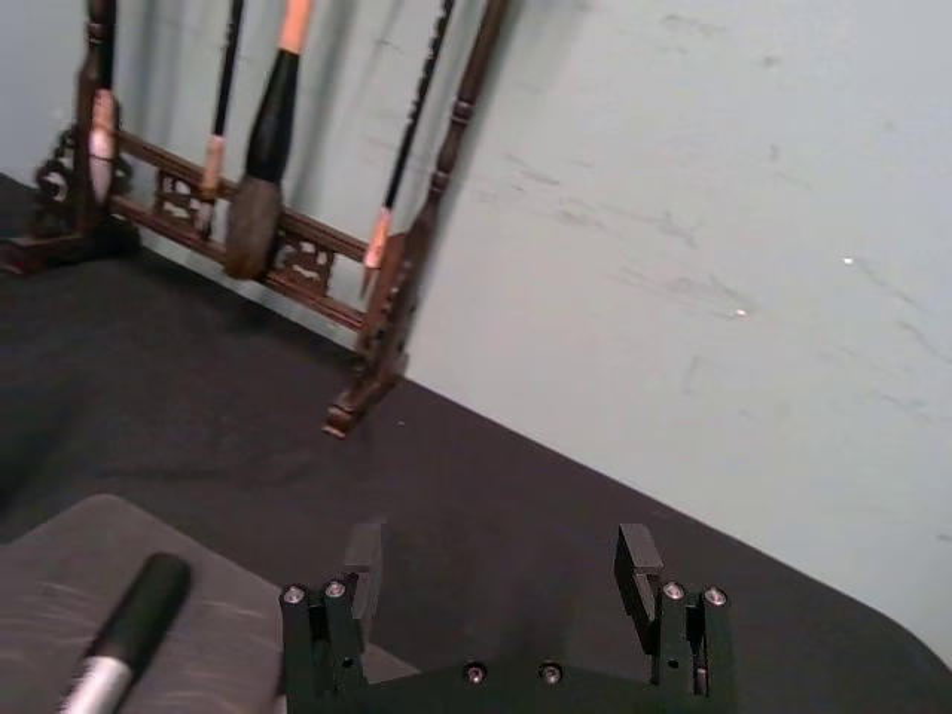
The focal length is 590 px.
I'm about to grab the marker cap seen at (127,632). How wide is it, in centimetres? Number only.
2.0

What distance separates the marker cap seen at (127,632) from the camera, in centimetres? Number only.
20.4

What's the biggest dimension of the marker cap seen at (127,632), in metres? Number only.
0.041

